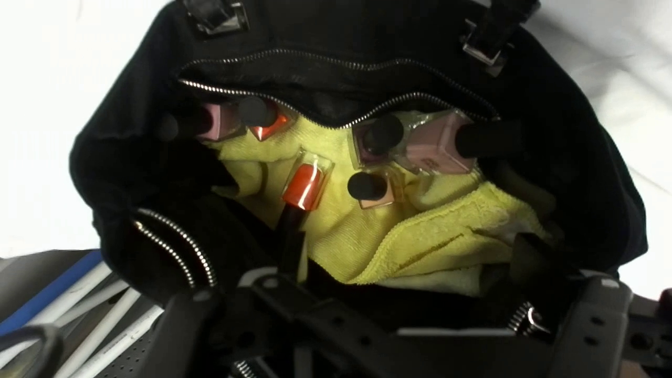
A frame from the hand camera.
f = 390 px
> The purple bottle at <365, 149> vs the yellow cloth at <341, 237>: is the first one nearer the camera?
Yes.
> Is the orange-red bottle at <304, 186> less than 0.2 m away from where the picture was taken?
No.
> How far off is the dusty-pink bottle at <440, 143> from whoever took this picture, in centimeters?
Maybe 19.9 cm.
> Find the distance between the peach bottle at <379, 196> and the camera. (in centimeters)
Roughly 25.4 cm from the viewpoint.
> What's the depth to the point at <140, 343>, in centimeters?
It's about 85.6 cm away.
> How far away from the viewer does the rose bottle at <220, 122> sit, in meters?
The rose bottle at <220, 122> sits about 0.247 m away.
